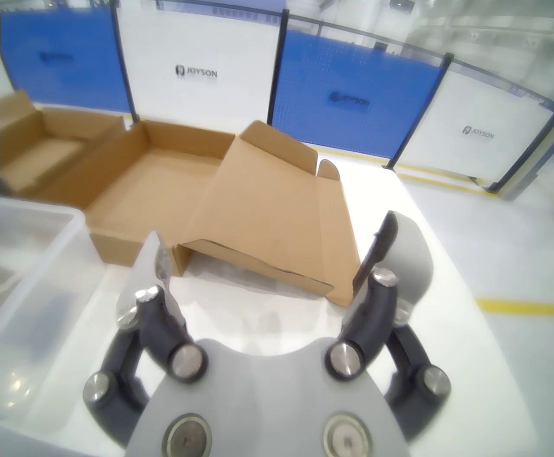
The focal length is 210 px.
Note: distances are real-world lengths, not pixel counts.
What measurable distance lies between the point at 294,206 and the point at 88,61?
113.74 inches

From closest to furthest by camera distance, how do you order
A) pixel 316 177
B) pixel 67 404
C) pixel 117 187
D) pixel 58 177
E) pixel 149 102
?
pixel 67 404, pixel 58 177, pixel 117 187, pixel 316 177, pixel 149 102

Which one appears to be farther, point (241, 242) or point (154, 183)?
point (154, 183)

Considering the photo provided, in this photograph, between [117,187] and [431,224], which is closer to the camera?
[117,187]

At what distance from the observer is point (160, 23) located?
172.4cm

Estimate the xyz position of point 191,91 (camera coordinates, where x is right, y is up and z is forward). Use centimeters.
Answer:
(-79.8, 134.1, 211.8)

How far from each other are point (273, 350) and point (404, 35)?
2.589 meters

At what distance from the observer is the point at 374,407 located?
5.0 centimetres

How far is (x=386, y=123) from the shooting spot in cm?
220.3

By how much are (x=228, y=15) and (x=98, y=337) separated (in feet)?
7.817

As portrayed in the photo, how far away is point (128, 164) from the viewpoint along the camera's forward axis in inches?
16.97

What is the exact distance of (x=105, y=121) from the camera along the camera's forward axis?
447mm

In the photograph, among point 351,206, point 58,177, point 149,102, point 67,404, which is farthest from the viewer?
point 149,102

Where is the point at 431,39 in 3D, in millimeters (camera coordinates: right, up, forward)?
(1466, 1633, 1671)

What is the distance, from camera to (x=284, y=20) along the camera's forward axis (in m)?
1.670

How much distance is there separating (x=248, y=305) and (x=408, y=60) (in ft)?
8.432

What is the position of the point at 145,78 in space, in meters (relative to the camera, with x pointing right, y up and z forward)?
(-1.253, 1.459, 2.044)

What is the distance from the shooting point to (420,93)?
1.976 m

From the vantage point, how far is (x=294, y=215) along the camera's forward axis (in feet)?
1.207

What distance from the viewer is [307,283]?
0.830 ft

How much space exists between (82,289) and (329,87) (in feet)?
7.789

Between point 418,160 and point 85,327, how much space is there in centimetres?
322.1

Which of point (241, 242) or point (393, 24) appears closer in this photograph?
point (241, 242)
